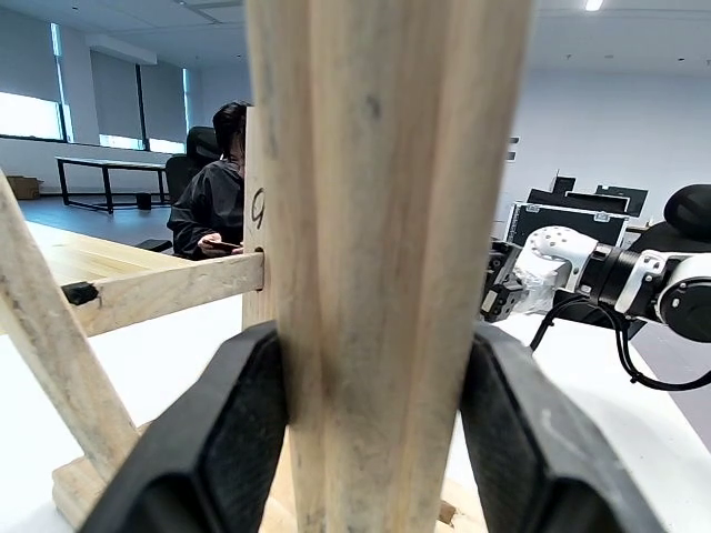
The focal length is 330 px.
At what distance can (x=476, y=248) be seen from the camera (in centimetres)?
6.4

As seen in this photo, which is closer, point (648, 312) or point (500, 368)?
point (500, 368)

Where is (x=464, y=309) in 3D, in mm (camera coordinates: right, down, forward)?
(20, 4, 68)

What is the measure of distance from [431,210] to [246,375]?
0.048 metres

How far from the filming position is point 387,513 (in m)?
0.090

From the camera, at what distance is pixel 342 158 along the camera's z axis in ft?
0.195

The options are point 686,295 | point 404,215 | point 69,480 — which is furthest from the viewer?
point 686,295

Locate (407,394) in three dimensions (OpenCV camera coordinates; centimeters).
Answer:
(0.9, 2.3, 7.5)

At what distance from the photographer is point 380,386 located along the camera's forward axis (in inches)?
2.93

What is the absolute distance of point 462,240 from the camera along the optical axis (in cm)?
6.3

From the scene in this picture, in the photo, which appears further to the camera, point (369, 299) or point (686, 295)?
point (686, 295)

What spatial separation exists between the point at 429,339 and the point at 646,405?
1.534 feet

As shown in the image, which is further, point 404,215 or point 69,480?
point 69,480

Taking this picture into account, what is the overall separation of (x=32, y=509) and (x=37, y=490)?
1.5cm

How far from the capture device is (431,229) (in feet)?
0.206

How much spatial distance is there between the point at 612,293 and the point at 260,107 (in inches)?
14.41

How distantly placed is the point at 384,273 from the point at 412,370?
0.074ft

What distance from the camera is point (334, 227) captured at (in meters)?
0.064

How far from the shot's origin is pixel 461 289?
67mm

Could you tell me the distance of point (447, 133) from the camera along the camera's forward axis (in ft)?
0.189

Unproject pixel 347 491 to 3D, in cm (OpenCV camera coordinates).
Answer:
(-0.5, 5.2, 8.8)

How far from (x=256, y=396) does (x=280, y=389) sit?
0.011 metres

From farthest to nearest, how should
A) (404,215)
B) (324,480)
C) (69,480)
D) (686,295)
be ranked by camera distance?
1. (686,295)
2. (69,480)
3. (324,480)
4. (404,215)
